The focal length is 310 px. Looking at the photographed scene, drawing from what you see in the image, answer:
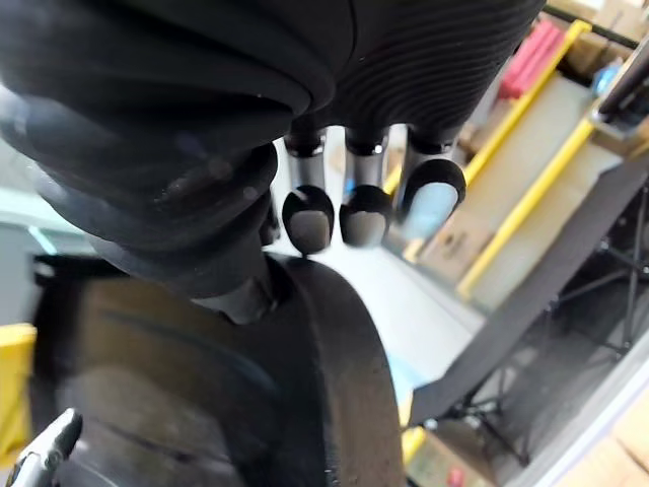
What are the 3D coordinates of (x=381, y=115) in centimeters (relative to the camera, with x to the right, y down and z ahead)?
(2.0, -4.2, 9.2)

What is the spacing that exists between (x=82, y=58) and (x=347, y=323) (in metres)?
0.111

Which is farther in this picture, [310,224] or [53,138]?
[310,224]

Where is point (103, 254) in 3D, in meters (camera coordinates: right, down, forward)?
(-0.049, 0.000, 0.070)

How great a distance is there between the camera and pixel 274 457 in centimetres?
18.4

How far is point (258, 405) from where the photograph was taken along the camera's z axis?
19.1 cm

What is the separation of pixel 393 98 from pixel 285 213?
6.4cm

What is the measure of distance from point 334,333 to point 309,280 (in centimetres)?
2.2

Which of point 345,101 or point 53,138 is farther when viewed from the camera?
point 345,101

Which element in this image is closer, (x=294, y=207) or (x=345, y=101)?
(x=345, y=101)

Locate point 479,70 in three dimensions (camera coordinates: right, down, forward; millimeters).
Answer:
(41, -46, 77)

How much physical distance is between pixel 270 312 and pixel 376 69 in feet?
0.323

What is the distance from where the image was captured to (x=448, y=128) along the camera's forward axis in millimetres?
101

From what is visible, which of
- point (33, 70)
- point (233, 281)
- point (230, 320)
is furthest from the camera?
point (230, 320)

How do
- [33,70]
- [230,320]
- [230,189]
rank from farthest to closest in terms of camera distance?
[230,320]
[230,189]
[33,70]

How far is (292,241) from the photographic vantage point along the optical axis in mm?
142

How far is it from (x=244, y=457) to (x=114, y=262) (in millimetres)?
178

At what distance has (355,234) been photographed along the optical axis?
0.439ft

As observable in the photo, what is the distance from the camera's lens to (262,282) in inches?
4.01

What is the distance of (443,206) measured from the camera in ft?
0.372

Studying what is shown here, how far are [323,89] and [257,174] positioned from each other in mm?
22

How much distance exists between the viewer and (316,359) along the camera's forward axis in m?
0.110

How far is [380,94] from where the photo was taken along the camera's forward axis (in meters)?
0.082
